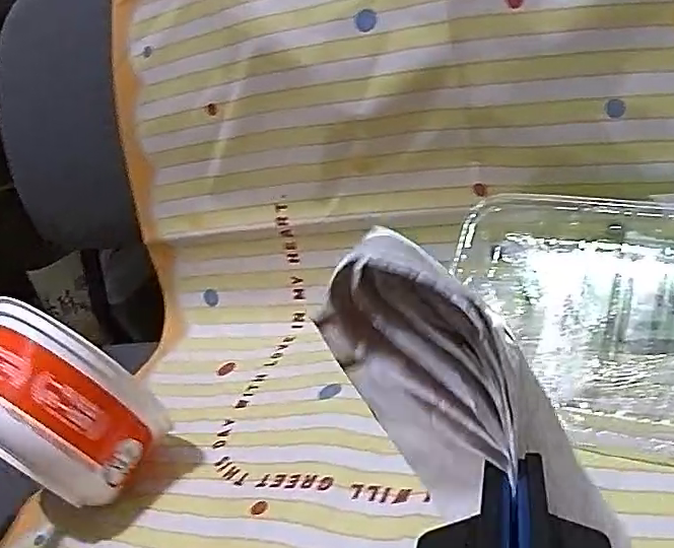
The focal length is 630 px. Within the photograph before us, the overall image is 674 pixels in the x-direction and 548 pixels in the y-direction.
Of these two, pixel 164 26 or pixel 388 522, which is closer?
pixel 388 522

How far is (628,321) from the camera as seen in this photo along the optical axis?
0.311 m

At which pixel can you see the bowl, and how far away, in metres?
[66,411], 0.315 metres

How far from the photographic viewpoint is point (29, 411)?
307 mm

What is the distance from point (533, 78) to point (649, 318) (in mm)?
151

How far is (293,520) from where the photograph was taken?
0.955ft

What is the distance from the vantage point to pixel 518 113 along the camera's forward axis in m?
0.347

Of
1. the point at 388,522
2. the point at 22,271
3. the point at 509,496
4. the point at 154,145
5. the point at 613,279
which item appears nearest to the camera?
the point at 509,496

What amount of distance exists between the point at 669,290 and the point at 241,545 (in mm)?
260

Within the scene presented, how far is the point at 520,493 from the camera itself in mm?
103

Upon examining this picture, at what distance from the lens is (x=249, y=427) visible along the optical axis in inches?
15.01

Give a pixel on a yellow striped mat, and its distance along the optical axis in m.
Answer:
[502, 36], 0.331 m

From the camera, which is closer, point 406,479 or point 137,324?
point 406,479

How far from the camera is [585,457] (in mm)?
273

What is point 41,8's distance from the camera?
1.671ft

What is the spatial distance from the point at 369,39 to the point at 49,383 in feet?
0.895

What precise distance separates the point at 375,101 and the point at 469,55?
69mm

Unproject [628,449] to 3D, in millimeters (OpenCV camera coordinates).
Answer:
(137, 84, 267)

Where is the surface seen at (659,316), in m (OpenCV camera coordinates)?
(0.171, 0.021, 0.302)
